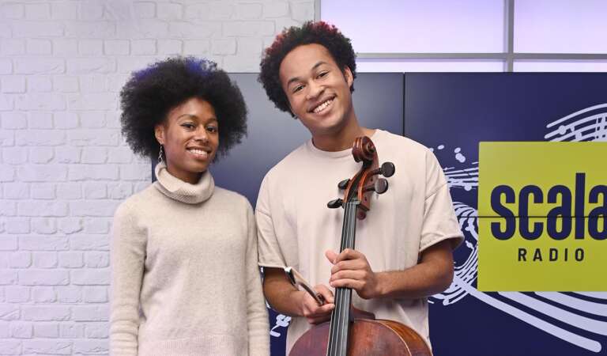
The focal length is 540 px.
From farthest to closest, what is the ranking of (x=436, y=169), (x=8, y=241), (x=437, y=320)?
(x=8, y=241) → (x=437, y=320) → (x=436, y=169)

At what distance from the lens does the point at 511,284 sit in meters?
2.67

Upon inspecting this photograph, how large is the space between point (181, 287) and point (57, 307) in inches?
87.5

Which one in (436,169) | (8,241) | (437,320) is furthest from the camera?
(8,241)

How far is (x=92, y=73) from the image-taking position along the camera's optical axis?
3170mm

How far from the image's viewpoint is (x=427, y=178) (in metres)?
1.39

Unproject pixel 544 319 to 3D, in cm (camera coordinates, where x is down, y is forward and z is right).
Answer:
(69, 268, 119)

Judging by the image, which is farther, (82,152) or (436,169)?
(82,152)

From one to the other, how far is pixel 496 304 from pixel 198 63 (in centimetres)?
193

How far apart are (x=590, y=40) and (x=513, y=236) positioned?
1.59m

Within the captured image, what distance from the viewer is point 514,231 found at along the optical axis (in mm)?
2648

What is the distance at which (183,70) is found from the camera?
150 cm

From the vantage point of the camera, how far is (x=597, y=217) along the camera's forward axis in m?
2.65

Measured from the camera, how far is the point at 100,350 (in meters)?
3.15

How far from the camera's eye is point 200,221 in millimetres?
1377

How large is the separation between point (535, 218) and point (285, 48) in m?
1.74

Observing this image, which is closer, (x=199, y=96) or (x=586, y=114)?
(x=199, y=96)

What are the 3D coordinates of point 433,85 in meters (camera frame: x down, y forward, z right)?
(-0.46, 2.68, 0.64)

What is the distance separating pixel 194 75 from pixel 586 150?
2.04m

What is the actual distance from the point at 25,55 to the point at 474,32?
2691 millimetres

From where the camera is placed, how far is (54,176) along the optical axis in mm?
3162

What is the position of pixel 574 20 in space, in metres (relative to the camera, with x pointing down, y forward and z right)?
(-0.99, 3.42, 1.71)

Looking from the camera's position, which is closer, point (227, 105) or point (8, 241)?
point (227, 105)
